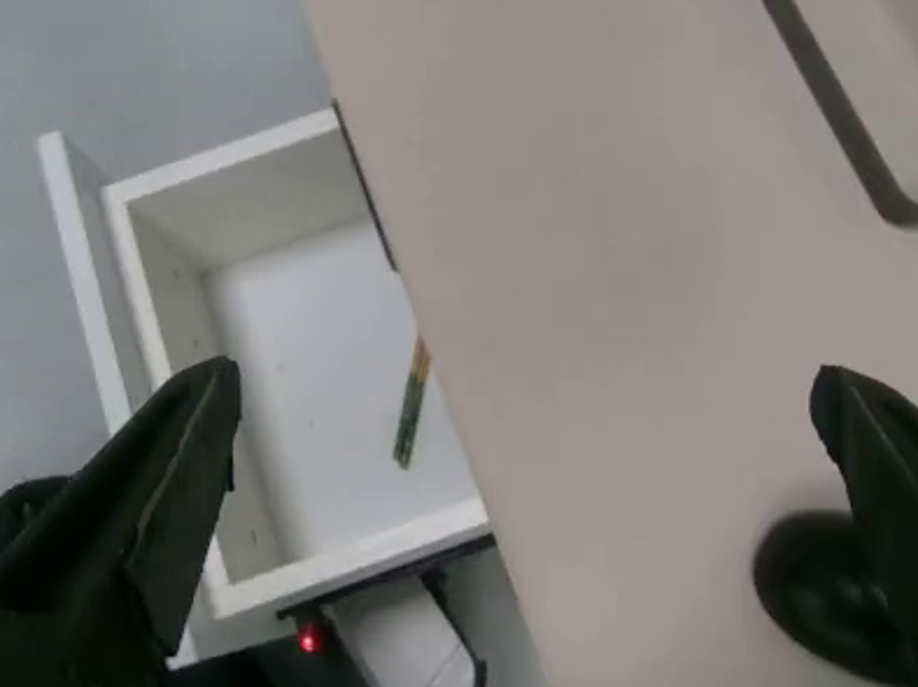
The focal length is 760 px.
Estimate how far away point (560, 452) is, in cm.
22.0
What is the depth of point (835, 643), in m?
0.193
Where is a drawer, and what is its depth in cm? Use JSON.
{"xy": [227, 257], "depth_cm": 67.2}
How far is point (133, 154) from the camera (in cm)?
110.0
